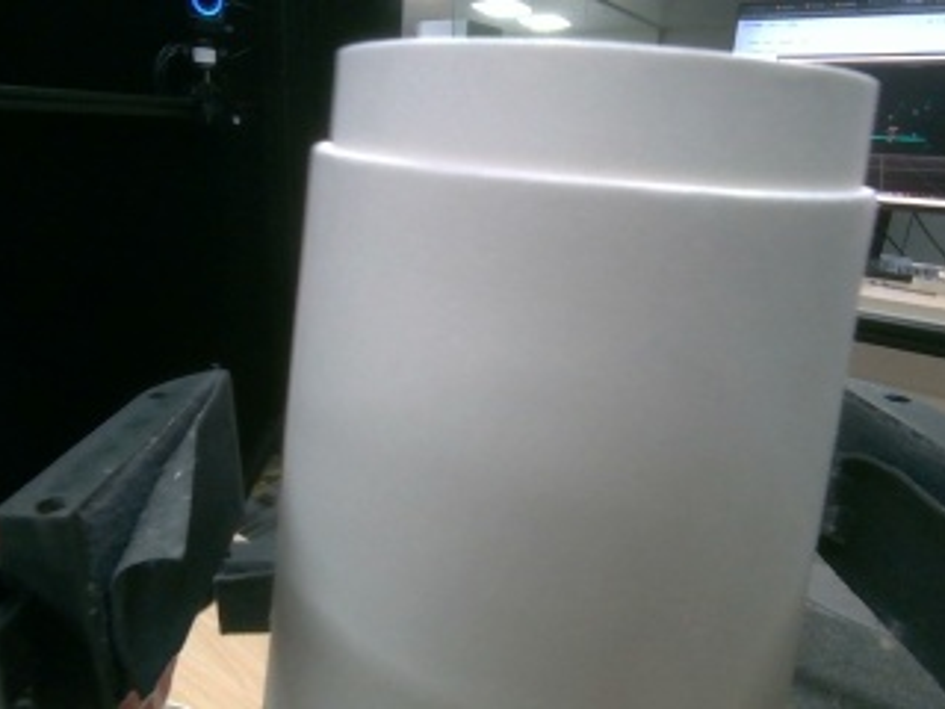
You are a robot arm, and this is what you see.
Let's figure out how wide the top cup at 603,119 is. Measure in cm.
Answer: 1.1 centimetres
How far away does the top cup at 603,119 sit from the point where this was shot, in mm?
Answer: 57 millimetres
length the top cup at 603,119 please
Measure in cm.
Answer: 5.6 centimetres
